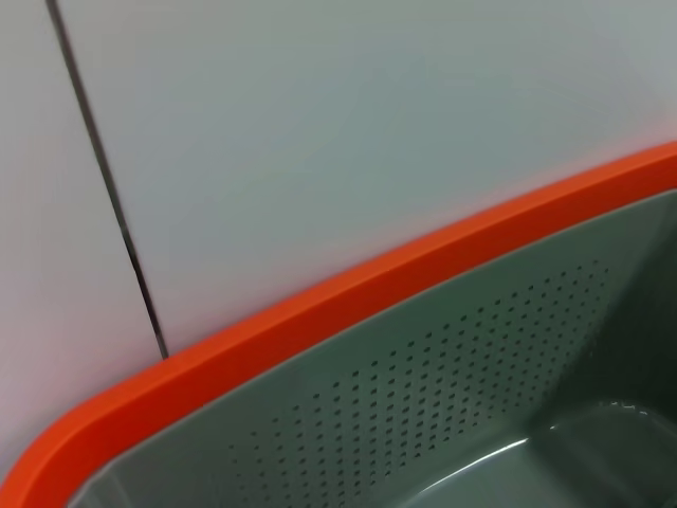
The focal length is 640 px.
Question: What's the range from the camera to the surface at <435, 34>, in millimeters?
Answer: 219

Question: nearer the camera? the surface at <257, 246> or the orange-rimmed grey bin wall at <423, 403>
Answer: surface at <257, 246>

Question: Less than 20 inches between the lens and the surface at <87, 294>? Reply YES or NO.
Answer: YES.

